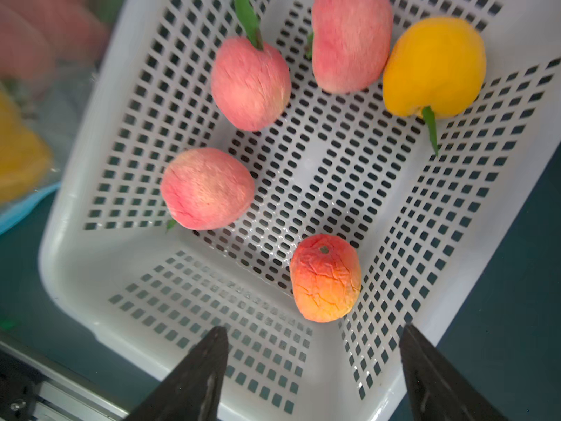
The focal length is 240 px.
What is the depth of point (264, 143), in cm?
25.1
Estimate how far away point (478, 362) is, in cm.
25.5
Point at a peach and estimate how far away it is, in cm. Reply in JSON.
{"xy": [207, 187], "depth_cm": 19.0}
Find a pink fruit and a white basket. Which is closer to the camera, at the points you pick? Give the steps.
Pink fruit: pixel (251, 86), depth: about 18.1 cm
White basket: pixel (349, 174), depth: about 24.8 cm
Comparison: 18.1 < 24.8
Answer: pink fruit
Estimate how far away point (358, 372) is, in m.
0.193
